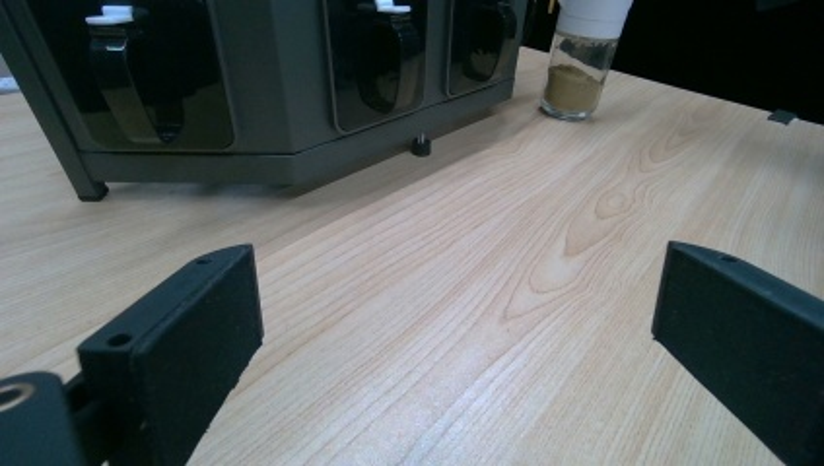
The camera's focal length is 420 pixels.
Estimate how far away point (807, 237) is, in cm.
28.7
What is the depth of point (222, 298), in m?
0.079
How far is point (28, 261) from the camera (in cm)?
20.9
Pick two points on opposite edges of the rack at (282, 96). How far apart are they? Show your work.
True size ≈ 34.3 cm
Edges: (28, 100), (500, 100)
Size in the image = 500 - 28 = 472 px
